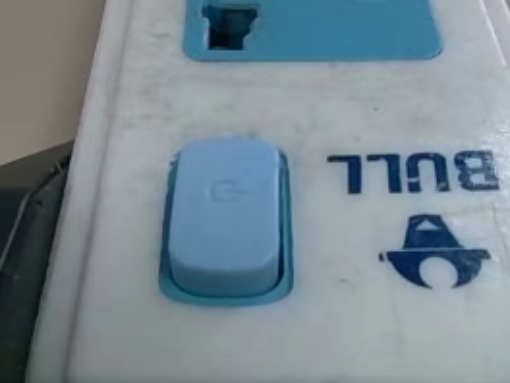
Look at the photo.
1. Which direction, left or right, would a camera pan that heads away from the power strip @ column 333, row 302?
left
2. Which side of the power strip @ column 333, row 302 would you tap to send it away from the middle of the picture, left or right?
left
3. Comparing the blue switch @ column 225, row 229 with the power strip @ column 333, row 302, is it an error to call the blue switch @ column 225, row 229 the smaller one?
no
